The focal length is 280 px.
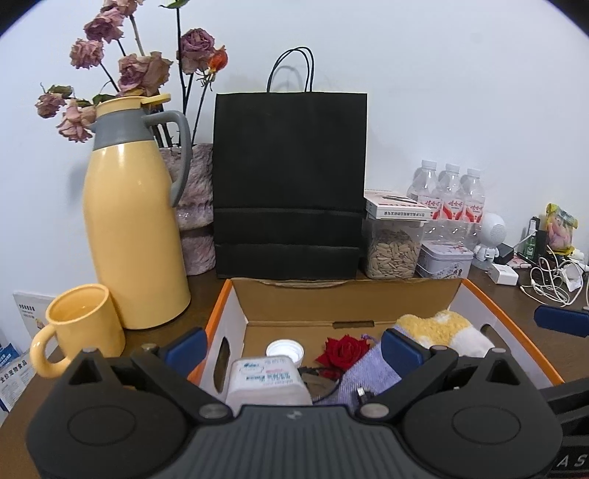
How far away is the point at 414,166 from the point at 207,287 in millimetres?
481

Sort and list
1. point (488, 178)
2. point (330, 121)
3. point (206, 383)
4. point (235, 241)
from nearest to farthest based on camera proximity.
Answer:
1. point (206, 383)
2. point (330, 121)
3. point (235, 241)
4. point (488, 178)

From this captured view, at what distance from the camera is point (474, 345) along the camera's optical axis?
0.716 feet

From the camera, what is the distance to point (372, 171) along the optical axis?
52.4 centimetres

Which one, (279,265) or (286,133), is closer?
(286,133)

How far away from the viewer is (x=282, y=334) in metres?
0.34

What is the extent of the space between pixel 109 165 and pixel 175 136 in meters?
0.24

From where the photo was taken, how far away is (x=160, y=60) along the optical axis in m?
0.27

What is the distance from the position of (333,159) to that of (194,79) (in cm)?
33.8

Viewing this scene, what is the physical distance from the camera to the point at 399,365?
0.375 feet

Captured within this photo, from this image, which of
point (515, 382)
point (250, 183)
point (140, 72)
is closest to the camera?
point (515, 382)

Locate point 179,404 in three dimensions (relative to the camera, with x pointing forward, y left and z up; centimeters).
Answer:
(6.0, 3.0, -3.6)

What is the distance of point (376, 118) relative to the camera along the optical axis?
18.81 inches

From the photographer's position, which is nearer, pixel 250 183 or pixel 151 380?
pixel 151 380

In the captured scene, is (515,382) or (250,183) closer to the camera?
(515,382)

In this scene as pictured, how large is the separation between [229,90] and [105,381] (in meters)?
0.55

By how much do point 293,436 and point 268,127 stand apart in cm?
43.3

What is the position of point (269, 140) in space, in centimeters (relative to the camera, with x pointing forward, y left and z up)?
(40.4, 4.0, 20.1)

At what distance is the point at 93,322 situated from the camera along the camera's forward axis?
0.786ft

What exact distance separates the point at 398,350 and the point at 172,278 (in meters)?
0.32

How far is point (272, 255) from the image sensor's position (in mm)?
474

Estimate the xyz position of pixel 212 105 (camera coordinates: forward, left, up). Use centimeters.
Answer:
(46.1, 16.3, 32.0)

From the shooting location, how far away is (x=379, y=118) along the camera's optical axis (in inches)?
18.79
